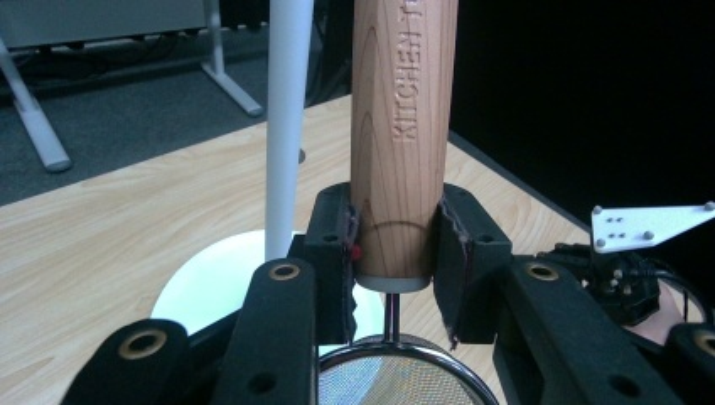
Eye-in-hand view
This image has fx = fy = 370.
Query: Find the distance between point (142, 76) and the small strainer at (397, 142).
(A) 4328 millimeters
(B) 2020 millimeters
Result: (B)
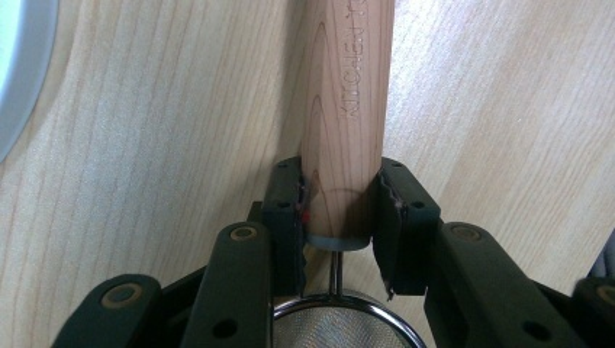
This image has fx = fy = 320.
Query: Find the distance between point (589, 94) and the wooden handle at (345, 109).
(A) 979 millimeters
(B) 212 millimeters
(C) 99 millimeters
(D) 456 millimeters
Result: (C)
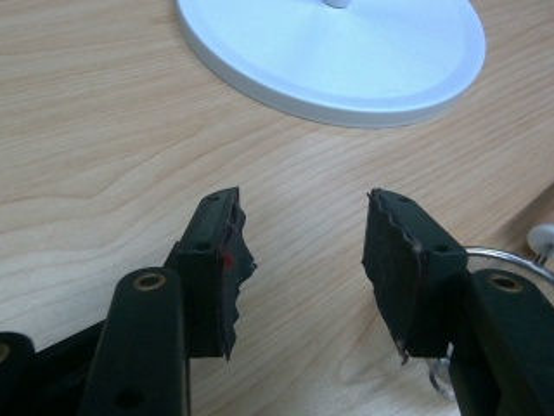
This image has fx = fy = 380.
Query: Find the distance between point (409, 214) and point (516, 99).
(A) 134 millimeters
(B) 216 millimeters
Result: (B)
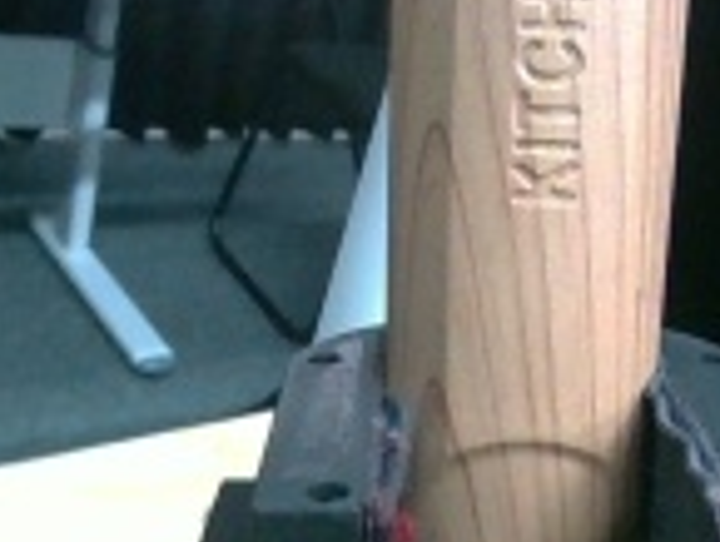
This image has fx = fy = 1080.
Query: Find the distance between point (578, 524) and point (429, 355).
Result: 20 millimeters.
